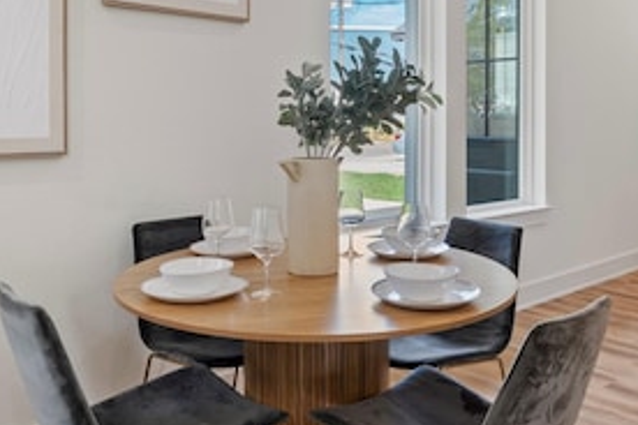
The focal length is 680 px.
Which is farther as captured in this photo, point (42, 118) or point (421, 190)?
point (421, 190)

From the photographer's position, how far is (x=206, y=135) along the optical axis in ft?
8.90

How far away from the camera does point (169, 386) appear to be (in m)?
1.94

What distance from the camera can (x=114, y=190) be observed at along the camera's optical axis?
249 cm

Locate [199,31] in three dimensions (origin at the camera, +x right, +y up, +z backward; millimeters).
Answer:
(-474, 729, -2629)

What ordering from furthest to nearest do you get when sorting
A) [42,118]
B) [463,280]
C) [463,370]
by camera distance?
[463,370]
[42,118]
[463,280]

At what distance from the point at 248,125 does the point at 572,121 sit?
270cm

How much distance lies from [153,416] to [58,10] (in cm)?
136

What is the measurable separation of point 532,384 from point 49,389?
3.12 feet

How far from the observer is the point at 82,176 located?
241 cm

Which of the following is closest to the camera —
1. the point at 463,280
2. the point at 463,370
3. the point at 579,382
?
the point at 579,382

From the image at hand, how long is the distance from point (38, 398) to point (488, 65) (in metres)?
3.45

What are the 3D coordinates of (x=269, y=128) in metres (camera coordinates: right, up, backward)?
(-0.21, 0.37, -2.89)

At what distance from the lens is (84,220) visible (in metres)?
2.43

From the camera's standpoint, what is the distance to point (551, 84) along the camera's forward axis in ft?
14.3

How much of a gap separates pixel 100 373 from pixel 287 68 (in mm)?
1420

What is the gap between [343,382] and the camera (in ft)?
6.14

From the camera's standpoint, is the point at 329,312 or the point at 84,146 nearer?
the point at 329,312

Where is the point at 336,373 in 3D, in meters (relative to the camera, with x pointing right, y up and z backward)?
(0.05, -0.41, -1.86)

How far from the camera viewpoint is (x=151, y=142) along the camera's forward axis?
2.56 meters

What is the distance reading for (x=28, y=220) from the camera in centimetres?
231

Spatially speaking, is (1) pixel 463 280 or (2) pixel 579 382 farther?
(1) pixel 463 280

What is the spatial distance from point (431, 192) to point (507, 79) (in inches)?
43.9
